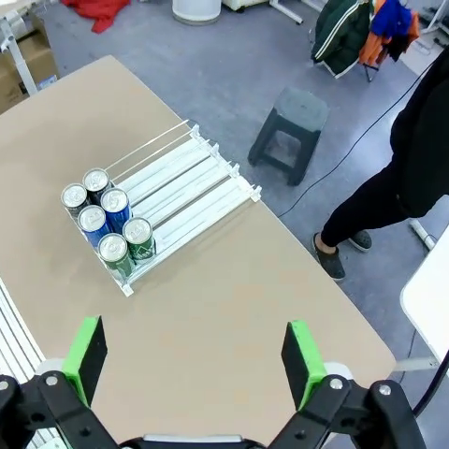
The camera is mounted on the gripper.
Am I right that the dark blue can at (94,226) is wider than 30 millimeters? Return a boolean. True
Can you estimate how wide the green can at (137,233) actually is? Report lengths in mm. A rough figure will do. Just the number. 46
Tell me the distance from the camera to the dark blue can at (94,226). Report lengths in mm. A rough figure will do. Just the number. 589
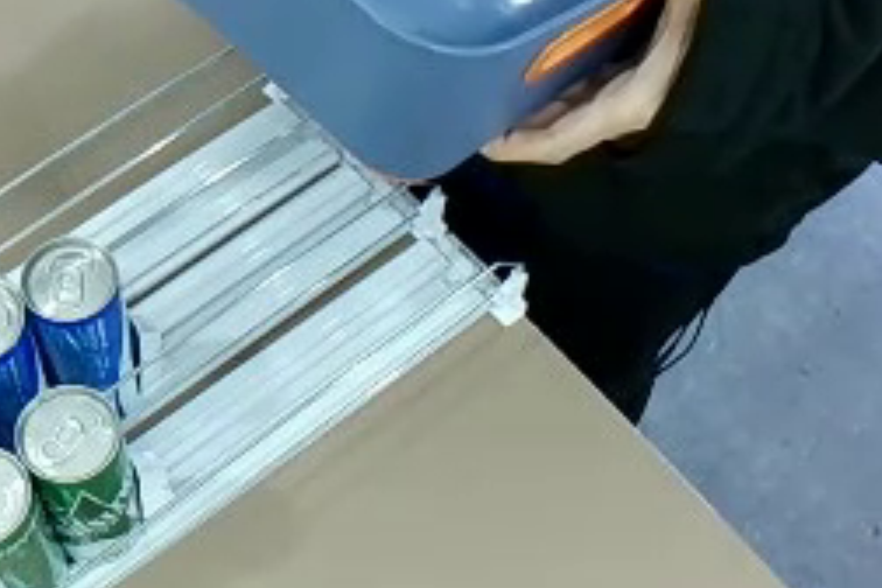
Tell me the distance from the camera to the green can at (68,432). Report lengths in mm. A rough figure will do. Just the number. 608
